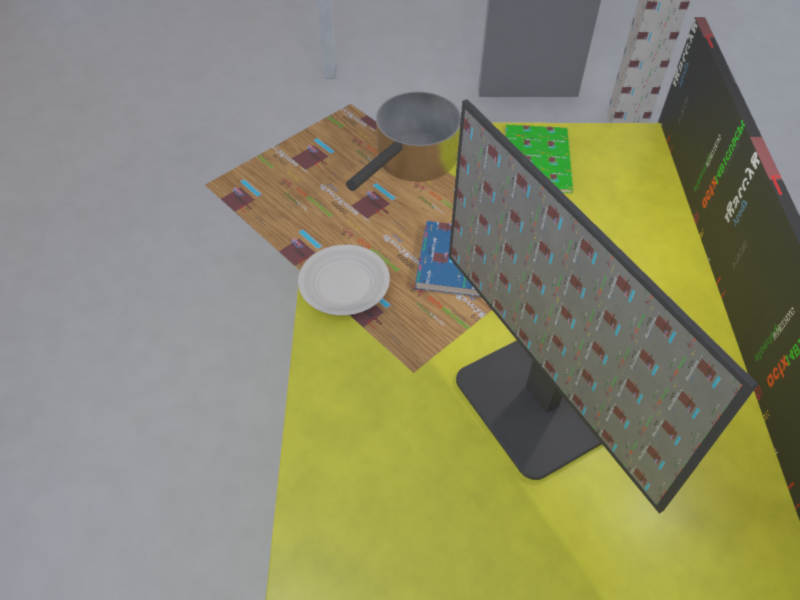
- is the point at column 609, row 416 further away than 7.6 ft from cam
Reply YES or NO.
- NO
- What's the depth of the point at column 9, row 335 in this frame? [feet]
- 6.6 ft
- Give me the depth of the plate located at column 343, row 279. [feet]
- 4.3 ft
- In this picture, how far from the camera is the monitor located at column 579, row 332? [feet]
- 3.1 ft
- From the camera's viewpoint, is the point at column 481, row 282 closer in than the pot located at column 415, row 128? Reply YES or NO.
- YES
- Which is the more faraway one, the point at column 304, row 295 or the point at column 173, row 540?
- the point at column 173, row 540
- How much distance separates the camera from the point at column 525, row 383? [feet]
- 3.8 ft
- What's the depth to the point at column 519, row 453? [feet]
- 3.6 ft
